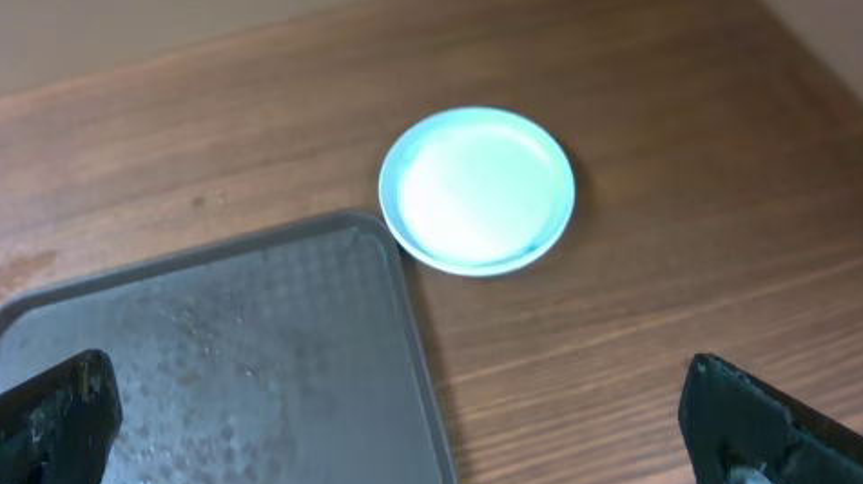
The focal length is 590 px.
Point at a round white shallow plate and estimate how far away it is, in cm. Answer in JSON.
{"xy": [474, 173], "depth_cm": 59.8}
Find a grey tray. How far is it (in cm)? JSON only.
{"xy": [252, 329], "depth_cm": 53.5}
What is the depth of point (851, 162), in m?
0.57
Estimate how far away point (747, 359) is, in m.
0.47
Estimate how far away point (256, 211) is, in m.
0.61
